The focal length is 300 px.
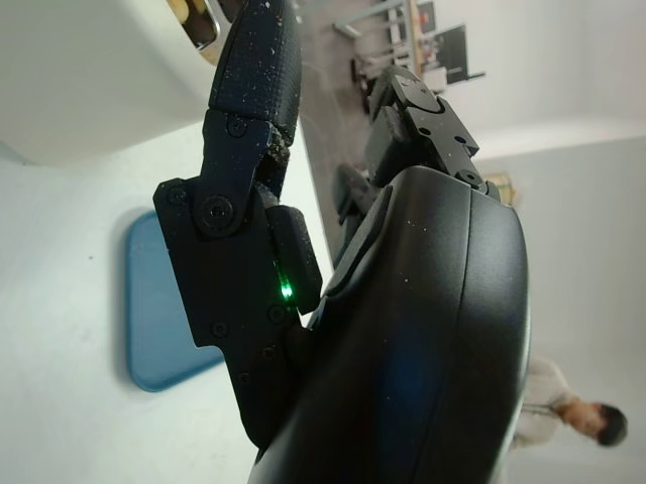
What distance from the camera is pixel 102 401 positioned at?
230 millimetres

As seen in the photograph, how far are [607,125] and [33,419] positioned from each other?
3.48m

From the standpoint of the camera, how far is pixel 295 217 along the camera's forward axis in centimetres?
7.8

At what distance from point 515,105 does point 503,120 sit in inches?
5.82

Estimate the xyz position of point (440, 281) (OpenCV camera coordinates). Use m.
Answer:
(0.026, 0.009, 0.063)

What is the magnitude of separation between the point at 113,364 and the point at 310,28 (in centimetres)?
274.8

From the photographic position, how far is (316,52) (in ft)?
7.88

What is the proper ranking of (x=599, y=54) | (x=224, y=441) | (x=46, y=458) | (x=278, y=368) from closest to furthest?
(x=278, y=368)
(x=46, y=458)
(x=224, y=441)
(x=599, y=54)

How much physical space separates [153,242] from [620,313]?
138.05 inches

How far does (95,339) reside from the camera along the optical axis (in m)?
0.23

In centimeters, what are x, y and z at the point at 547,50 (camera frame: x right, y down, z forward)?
(193.2, -155.3, 247.3)

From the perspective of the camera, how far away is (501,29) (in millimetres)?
2564

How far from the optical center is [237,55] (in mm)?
76

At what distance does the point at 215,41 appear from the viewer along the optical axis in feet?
0.51

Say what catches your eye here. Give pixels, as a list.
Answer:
- person [575, 417]

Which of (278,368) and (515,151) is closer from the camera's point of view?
(278,368)

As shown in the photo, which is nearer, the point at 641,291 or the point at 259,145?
the point at 259,145

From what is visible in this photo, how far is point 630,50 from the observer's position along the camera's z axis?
2239 millimetres
